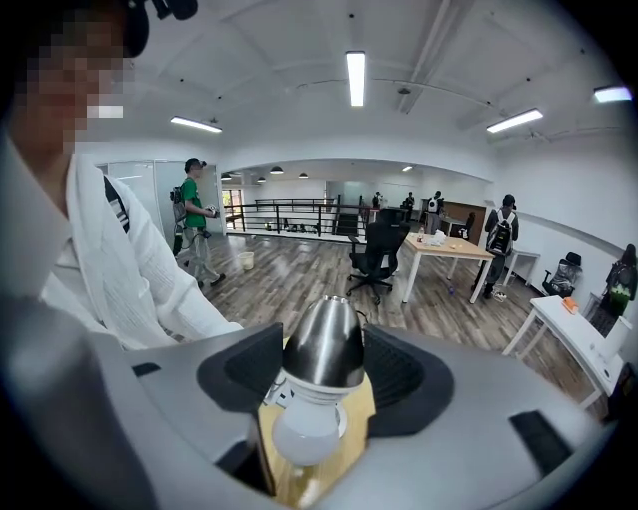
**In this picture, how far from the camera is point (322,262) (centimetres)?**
290.5 centimetres

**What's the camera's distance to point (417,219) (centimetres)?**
490.8 centimetres

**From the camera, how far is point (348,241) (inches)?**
159.2 inches

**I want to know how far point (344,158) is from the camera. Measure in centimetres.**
329.8 centimetres

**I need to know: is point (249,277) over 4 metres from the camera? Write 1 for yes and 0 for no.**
0

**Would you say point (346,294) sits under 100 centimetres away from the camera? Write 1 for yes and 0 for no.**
0

